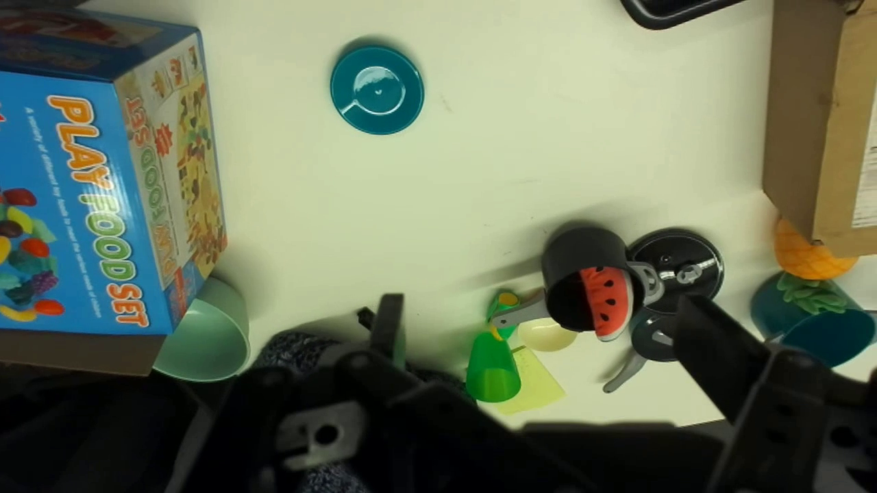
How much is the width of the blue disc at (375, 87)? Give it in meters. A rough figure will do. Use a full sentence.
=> Measured across, the blue disc at (375, 87) comes to 0.10m.
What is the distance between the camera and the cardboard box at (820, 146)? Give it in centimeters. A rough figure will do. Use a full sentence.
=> In camera coordinates, the cardboard box at (820, 146) has a depth of 45cm.
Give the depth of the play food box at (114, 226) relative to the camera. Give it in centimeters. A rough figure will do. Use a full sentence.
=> From the lens, the play food box at (114, 226) is about 47cm away.
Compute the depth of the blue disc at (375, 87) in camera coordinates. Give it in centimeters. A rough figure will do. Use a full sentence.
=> The camera sees the blue disc at (375, 87) at a depth of 52cm.
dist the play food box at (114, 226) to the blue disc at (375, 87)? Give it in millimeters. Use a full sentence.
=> The Euclidean distance from the play food box at (114, 226) to the blue disc at (375, 87) measures 285mm.
